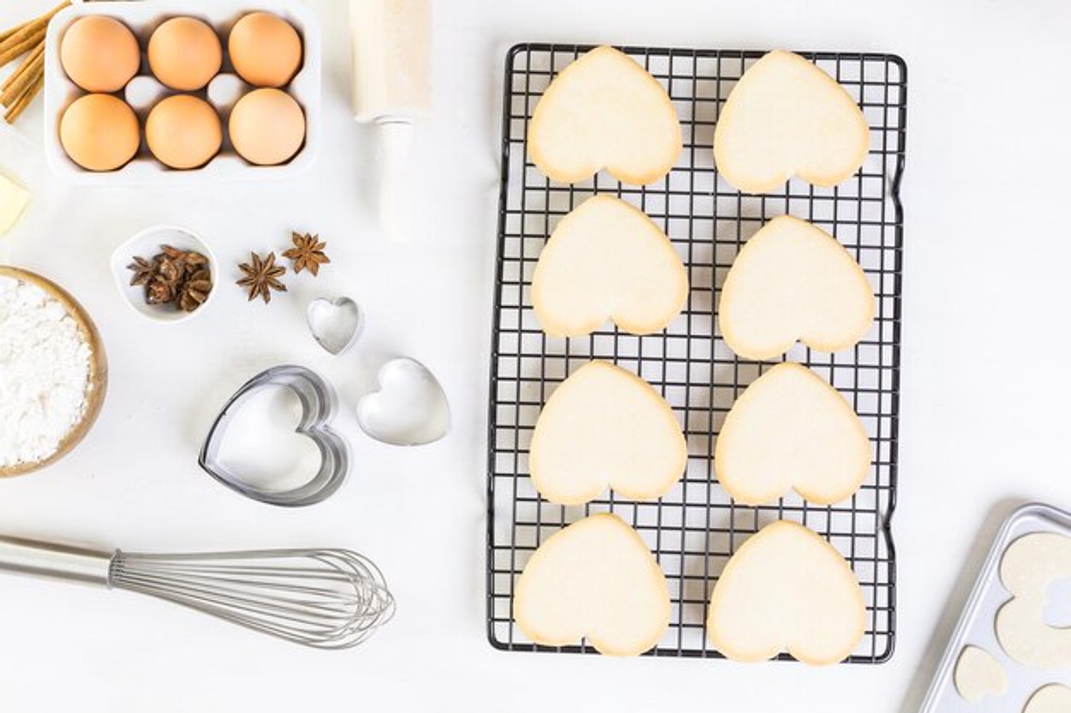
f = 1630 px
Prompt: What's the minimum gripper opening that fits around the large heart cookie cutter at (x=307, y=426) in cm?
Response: 8.7

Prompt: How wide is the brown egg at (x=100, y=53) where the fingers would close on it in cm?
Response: 4.6

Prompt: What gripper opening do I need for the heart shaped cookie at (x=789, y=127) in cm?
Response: 9.2

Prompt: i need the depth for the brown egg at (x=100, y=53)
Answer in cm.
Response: 91.9

